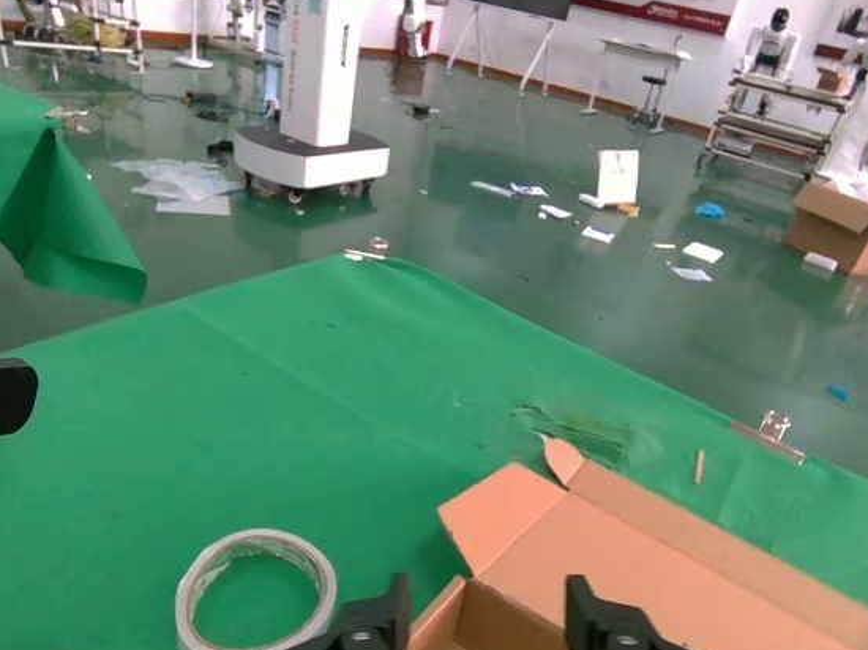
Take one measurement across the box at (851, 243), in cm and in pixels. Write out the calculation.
Real size: about 40.8 cm
Edges: (843, 270), (865, 199)
Size in the image = sqrt((865 - 843)^2 + (270 - 199)^2) = 74 px
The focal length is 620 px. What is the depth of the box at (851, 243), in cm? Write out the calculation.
Depth = focal length * real size / size in the image = 620 * 40.8 / 74 = 341.8 cm
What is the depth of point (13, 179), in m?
1.017
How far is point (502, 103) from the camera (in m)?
6.414
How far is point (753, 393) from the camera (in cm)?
234.1
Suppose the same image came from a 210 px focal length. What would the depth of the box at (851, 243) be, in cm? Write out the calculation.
Depth = focal length * real size / size in the image = 210 * 40.8 / 74 = 115.8 cm
